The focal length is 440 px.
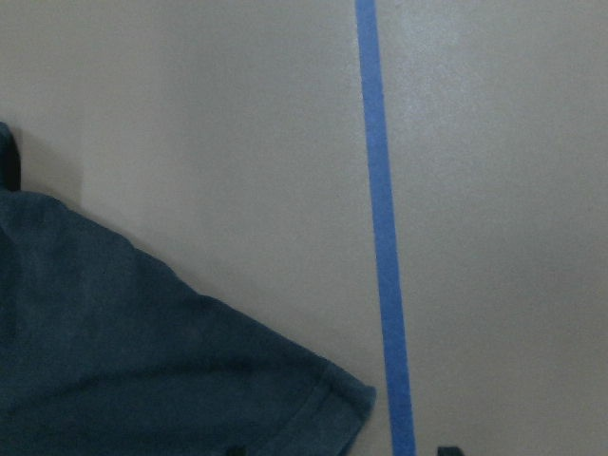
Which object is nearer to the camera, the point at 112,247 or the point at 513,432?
the point at 513,432

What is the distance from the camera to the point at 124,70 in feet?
0.795

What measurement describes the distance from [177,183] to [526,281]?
0.567ft

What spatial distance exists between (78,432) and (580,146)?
0.883ft

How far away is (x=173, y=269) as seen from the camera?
21.9cm

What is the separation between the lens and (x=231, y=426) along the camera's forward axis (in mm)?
198

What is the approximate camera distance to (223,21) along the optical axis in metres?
0.238

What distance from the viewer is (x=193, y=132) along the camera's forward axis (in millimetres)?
229

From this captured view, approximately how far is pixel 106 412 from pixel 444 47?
23.9 centimetres

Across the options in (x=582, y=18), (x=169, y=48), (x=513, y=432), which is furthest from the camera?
(x=169, y=48)

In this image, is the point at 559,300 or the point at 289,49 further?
the point at 289,49

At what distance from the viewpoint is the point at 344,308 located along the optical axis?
0.203 meters

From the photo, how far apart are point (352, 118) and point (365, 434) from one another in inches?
5.79

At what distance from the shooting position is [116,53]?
245 mm

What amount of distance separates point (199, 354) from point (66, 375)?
0.066m

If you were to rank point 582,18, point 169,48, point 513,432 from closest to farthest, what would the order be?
1. point 513,432
2. point 582,18
3. point 169,48

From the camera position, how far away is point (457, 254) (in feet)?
0.653

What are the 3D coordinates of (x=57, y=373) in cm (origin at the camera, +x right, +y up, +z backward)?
(-11.8, -7.0, -20.9)

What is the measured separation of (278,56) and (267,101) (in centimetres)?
2.5

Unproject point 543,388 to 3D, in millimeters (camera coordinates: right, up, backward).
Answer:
(101, -68, -185)

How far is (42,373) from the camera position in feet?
0.690

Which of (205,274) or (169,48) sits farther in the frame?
(169,48)

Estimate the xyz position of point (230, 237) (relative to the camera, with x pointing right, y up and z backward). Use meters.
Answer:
(-0.037, -0.006, -0.217)
